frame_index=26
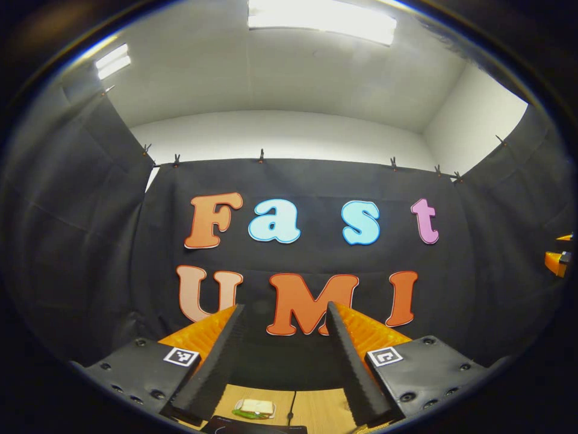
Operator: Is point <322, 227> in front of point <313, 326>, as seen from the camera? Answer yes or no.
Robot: No.
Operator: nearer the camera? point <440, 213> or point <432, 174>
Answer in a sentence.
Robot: Point <440, 213> sits closer.
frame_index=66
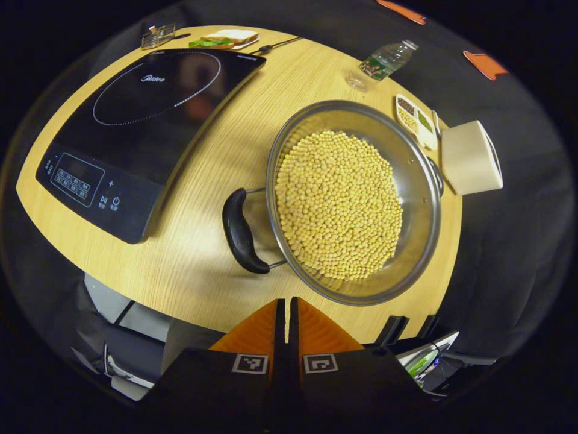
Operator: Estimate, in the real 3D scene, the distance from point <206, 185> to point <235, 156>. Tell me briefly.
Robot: About 5.0cm apart.
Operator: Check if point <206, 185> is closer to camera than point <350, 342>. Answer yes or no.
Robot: No.
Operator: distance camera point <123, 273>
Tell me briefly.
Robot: 15.0cm, roughly.
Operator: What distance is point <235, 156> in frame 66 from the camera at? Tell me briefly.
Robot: Around 20.3cm.
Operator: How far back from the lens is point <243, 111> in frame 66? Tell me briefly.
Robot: 20.8cm, roughly.
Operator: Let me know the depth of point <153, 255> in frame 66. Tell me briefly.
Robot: Around 16.6cm.
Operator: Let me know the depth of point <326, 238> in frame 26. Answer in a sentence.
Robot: The depth is 73.2cm.
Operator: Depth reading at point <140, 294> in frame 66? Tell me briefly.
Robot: Approximately 15.4cm.
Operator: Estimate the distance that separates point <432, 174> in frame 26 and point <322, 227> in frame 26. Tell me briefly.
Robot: Straight line: 93.7cm.
